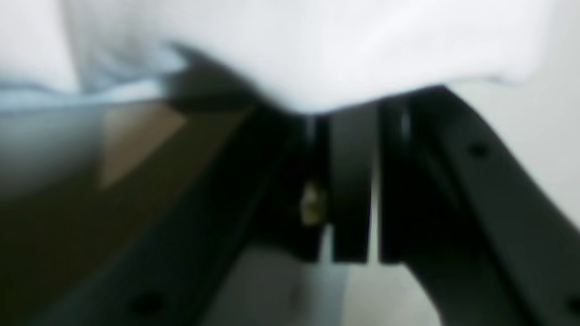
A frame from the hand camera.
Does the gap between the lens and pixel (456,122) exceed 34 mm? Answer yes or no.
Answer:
yes
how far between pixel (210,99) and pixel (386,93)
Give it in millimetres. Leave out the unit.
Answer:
33
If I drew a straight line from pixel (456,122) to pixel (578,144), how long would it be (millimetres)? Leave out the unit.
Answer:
76
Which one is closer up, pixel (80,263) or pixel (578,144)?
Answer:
pixel (80,263)
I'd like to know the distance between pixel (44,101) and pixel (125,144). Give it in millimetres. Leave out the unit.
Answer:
16
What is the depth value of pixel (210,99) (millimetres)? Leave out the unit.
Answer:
106
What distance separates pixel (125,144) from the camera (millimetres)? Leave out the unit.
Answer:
109
